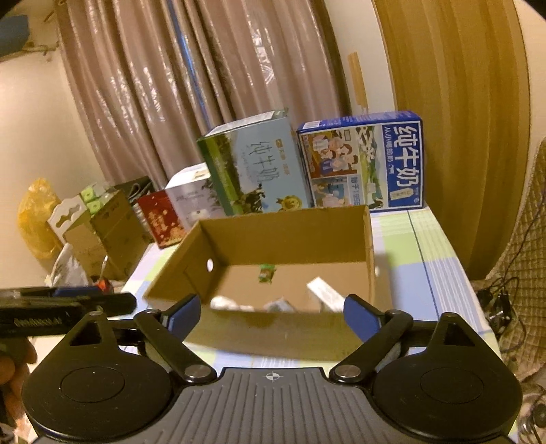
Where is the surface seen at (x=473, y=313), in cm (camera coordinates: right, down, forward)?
(32.3, 12.4, 30.4)

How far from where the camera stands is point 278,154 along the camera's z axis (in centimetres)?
51.4

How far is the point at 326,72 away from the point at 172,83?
34.47 inches

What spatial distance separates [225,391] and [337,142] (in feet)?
1.779

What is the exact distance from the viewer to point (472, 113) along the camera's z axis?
465mm

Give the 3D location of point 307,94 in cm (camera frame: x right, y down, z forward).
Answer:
(19.4, -78.4, 125.0)

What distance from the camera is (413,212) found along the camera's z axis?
0.550 metres

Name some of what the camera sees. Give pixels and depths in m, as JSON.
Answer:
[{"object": "open cardboard box", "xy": [283, 236], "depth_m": 0.480}, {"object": "white carton", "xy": [324, 289], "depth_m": 0.398}, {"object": "green candy", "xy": [266, 272], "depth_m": 0.519}]

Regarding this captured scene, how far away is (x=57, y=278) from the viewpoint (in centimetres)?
88.9

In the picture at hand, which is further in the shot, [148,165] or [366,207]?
[148,165]

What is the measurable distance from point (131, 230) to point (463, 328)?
1.550m

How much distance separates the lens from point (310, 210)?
428 mm

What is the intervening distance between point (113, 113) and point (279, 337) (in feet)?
6.087

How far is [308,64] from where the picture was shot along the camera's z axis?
3.748ft

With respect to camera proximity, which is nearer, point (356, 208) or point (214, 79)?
point (356, 208)

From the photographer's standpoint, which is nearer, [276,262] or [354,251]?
[354,251]

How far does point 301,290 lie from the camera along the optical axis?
1.513 ft

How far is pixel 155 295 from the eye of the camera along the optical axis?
377 millimetres
